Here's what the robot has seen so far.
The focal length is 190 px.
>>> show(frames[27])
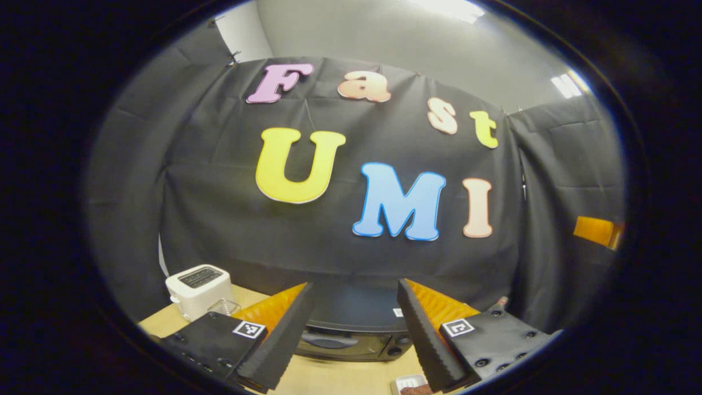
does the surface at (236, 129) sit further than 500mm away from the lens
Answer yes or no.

Yes.

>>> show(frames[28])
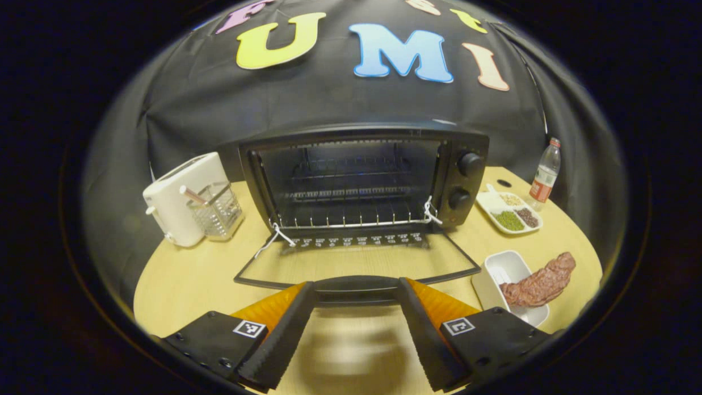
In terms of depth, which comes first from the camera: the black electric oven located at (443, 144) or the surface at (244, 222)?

The black electric oven located at (443, 144).

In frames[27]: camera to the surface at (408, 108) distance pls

706mm.

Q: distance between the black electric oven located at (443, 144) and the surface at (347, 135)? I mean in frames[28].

129mm.

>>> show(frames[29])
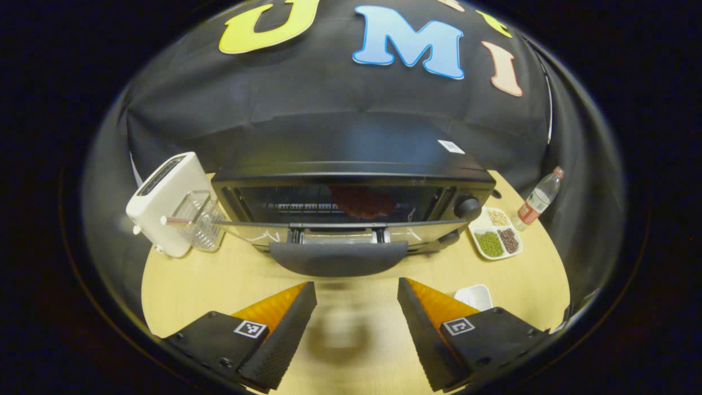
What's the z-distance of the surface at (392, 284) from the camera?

246mm.

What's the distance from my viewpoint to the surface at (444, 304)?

86mm.

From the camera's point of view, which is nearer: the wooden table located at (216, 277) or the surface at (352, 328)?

The surface at (352, 328).

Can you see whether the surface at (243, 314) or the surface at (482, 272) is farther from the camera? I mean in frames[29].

The surface at (482, 272).

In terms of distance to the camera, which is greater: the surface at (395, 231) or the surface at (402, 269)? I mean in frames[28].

The surface at (395, 231).

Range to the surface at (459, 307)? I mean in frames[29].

77mm.

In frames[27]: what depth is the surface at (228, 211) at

625mm.

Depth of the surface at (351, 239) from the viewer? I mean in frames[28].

295mm.

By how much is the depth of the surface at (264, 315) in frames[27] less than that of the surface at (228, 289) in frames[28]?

139mm.

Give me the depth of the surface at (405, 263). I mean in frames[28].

261mm.

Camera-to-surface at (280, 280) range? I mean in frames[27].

632mm.

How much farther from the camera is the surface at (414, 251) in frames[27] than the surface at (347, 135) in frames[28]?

486mm.

